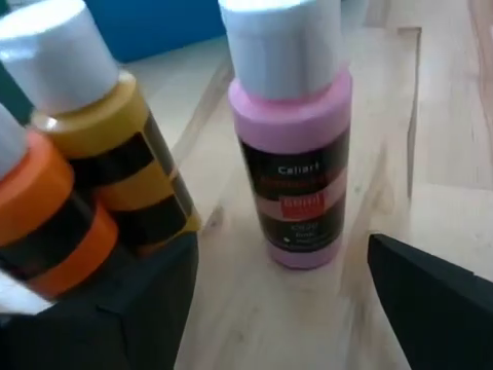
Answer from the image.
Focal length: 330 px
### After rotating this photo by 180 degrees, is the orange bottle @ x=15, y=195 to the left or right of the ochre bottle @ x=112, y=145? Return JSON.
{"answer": "right"}

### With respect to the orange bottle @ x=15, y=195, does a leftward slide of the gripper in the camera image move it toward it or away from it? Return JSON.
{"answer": "toward it"}

